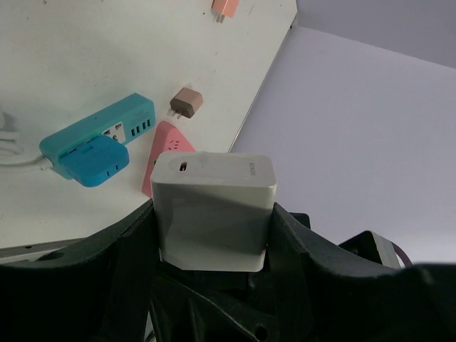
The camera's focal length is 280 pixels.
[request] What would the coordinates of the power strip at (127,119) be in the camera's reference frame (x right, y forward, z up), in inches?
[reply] (-5.4, 15.2, 2.9)
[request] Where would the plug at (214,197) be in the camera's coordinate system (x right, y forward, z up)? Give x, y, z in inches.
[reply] (-0.2, 4.7, -0.4)
